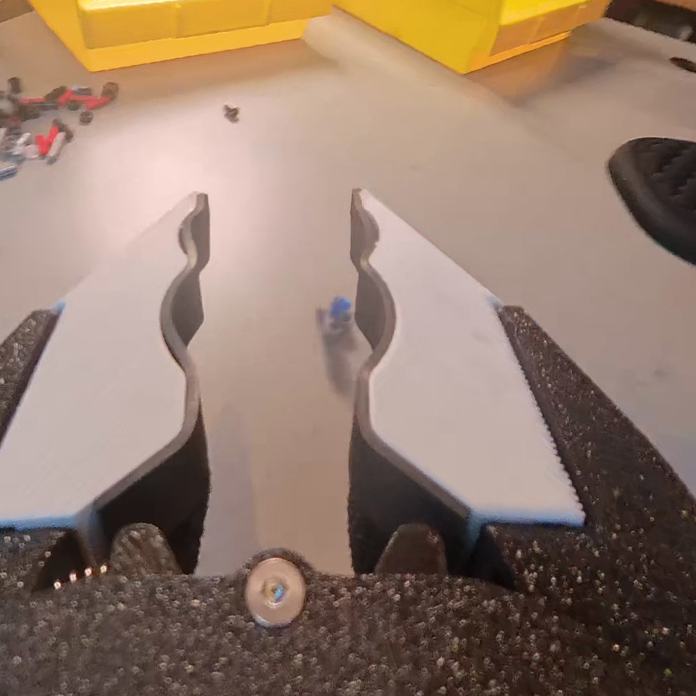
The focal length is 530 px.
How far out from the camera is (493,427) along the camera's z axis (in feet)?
0.260

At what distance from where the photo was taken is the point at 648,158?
36.7 cm

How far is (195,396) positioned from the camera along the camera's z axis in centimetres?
7.9

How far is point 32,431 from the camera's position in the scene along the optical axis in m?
0.071

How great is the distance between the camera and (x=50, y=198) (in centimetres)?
25.2

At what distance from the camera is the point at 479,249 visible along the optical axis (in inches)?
11.90

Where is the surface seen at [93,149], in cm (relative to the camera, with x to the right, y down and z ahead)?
(-14.8, -11.6, 28.0)

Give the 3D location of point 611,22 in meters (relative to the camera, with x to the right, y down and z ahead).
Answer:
(0.299, -0.376, 0.590)

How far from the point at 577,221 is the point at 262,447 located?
0.811 ft

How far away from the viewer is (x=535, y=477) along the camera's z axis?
0.074 meters

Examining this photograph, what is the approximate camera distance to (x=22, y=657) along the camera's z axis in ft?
0.165

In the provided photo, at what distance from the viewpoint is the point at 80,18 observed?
0.279 metres

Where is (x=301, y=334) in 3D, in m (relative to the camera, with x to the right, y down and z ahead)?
(-0.022, -0.009, 0.241)
